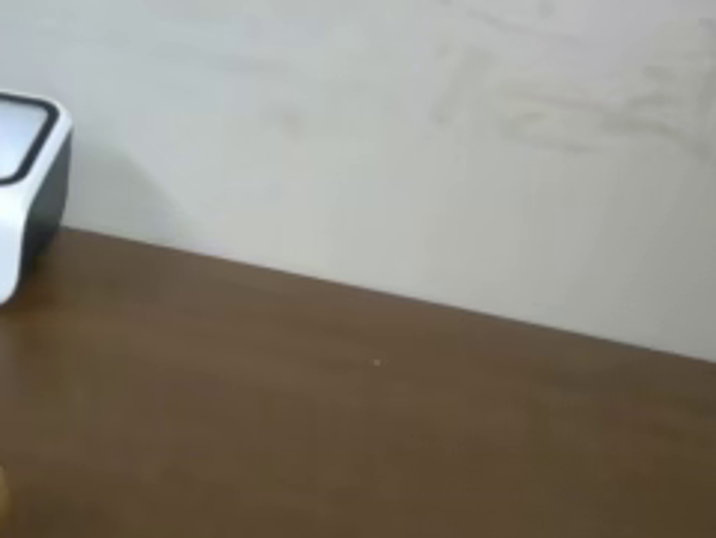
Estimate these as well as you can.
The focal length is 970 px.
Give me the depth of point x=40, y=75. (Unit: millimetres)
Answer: 600
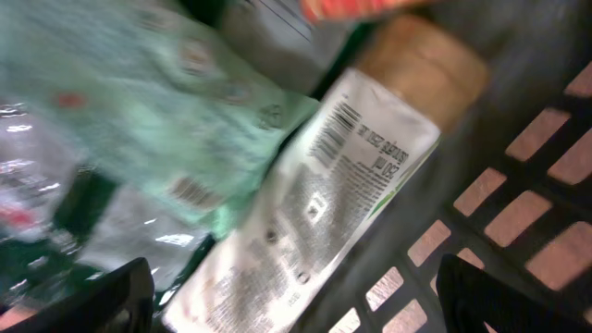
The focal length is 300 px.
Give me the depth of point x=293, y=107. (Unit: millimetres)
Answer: 141
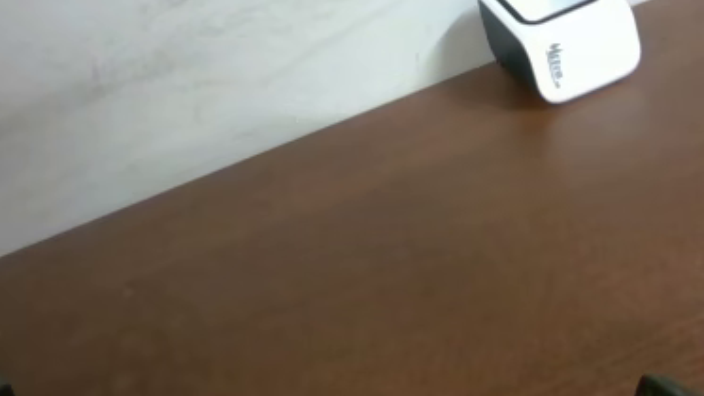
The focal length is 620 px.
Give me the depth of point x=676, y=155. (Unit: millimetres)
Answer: 397
